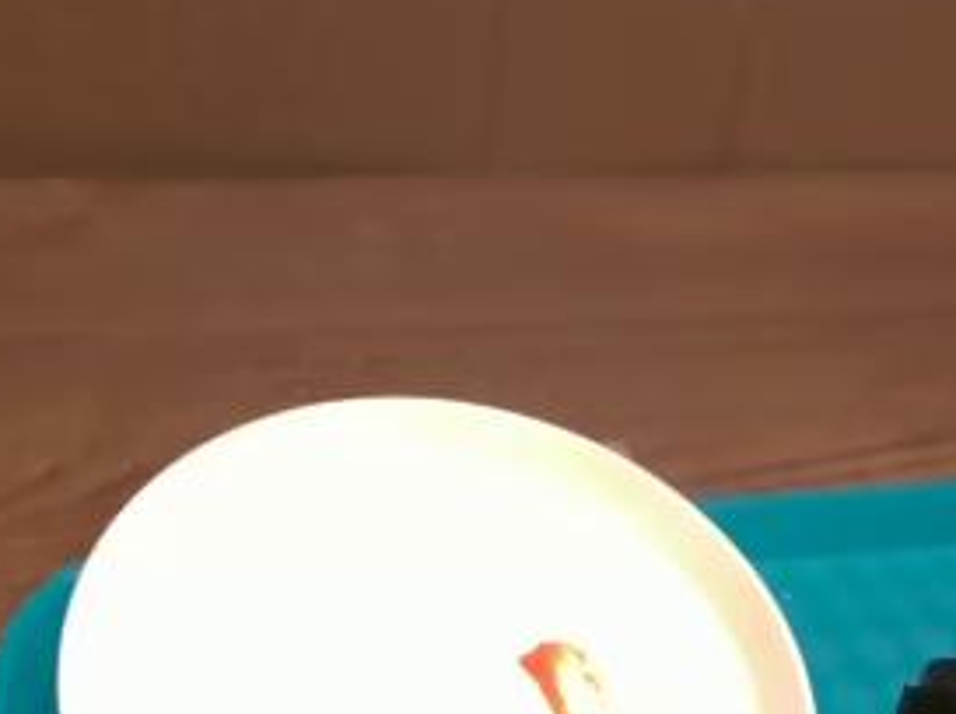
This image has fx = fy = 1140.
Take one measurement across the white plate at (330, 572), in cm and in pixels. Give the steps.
Actual span ~ 18.2 cm
Opposite edges: (61, 666), (800, 666)
Span in pixels = 800 - 61 = 739 px
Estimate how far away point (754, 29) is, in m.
0.60
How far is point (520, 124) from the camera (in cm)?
61.2
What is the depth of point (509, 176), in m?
0.62
